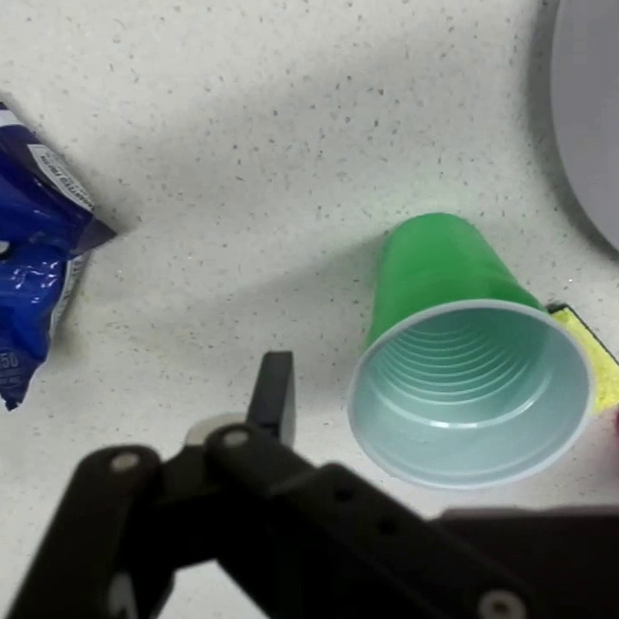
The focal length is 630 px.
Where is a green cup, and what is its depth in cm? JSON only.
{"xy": [471, 392], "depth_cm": 28.8}
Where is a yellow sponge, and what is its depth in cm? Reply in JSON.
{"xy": [612, 379], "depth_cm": 35.1}
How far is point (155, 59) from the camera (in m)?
0.28
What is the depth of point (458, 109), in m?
0.29
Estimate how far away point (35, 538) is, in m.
0.46
